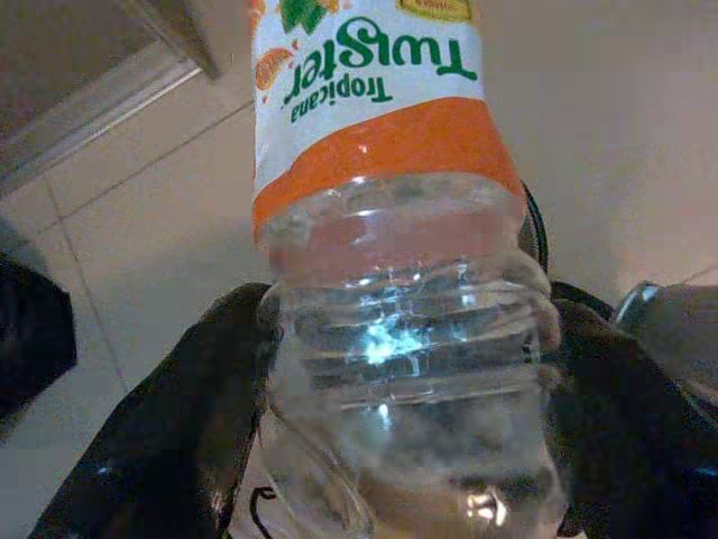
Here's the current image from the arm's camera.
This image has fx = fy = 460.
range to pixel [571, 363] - 7.6 centimetres
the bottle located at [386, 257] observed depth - 7.6 centimetres
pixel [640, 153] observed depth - 59.1 centimetres
